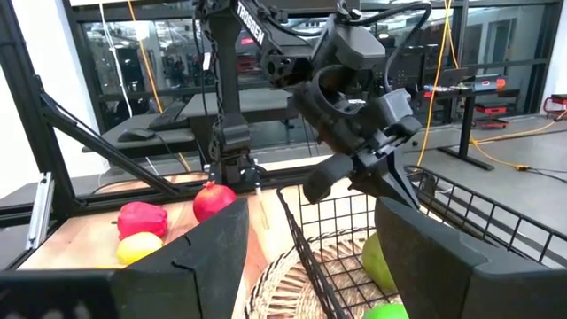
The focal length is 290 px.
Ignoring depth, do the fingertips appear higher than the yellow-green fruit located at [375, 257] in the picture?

Yes.

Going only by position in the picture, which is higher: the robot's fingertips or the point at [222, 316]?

The robot's fingertips are higher in the picture.

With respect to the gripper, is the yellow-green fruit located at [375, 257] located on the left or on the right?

From what I can see, right.

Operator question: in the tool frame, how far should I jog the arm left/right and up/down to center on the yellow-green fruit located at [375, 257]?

Move 10.1 cm to the right and 19.7 cm down.

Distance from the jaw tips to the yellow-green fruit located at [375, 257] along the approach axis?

Approx. 21.0 cm.

